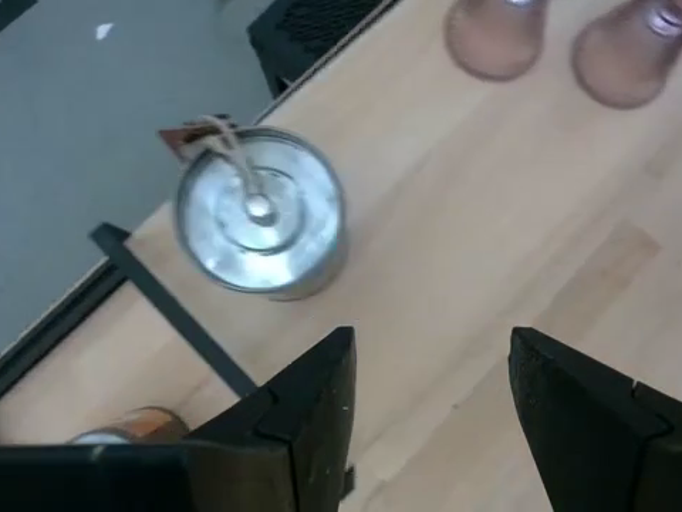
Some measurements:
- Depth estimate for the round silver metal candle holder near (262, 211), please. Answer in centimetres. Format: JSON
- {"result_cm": 20.7}
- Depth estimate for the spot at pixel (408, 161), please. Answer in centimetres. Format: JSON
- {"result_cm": 29.8}
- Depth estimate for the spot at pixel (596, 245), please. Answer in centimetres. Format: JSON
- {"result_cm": 43.5}
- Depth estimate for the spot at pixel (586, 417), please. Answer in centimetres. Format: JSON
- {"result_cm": 6.8}
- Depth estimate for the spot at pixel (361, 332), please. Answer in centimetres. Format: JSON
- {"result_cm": 28.4}
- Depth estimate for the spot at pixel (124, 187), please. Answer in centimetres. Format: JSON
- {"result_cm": 134.0}
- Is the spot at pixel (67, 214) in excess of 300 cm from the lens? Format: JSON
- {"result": false}
